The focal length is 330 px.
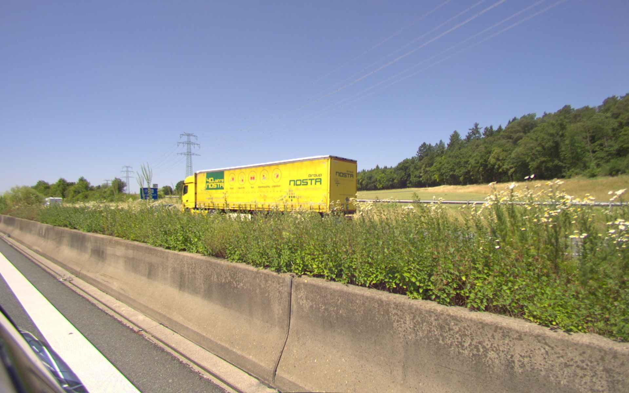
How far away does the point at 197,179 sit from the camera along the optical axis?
86.0 feet

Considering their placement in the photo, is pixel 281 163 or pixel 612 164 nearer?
pixel 281 163

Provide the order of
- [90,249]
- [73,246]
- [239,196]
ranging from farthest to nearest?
1. [239,196]
2. [73,246]
3. [90,249]

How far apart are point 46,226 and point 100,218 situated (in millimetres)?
4186

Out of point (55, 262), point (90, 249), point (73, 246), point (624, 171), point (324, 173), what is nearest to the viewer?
point (90, 249)

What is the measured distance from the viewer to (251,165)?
842 inches

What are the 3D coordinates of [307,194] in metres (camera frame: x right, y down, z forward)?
(-0.11, -0.08, 17.96)

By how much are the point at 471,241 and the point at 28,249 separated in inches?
523

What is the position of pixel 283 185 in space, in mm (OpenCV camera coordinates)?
(-1556, -575, 19325)

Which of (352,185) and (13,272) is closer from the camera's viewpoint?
(13,272)

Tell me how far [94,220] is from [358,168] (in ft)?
36.5

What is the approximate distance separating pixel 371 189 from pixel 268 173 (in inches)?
272

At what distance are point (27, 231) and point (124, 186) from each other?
2806 inches

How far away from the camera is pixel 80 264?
6.83 metres

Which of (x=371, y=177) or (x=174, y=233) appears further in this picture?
(x=371, y=177)

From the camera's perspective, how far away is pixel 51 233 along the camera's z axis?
30.5 ft

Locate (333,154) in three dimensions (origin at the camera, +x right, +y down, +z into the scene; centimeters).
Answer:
(124, -204, 1676)

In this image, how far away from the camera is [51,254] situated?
28.2 ft

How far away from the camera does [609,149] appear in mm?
79643

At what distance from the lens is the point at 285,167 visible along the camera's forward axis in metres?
19.3

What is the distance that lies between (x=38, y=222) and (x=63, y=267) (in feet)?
15.3

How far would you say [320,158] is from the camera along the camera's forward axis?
57.0 ft

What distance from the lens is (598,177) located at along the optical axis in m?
75.7
